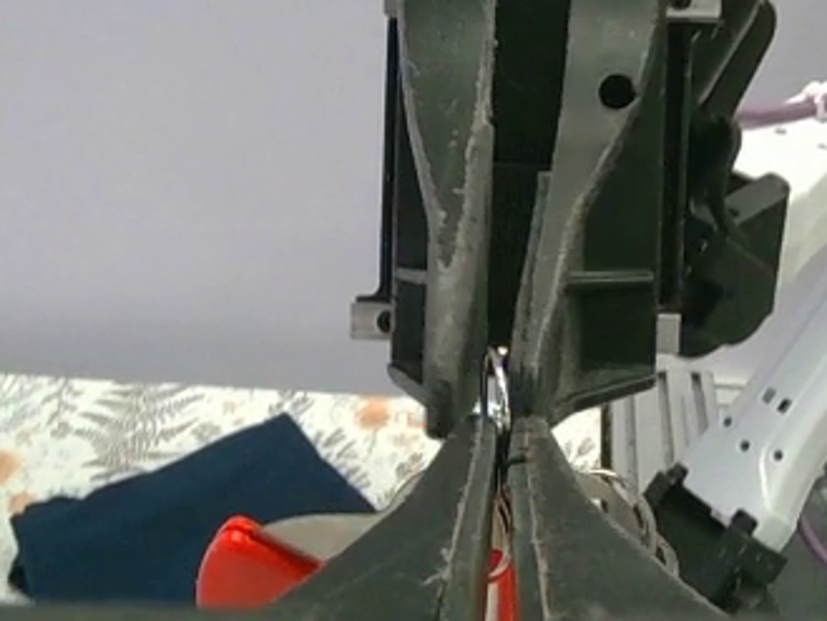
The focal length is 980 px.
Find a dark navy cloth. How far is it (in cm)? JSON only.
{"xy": [131, 541], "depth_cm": 65.2}
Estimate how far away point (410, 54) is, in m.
0.204
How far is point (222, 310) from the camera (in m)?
0.861
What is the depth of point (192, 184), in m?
0.796
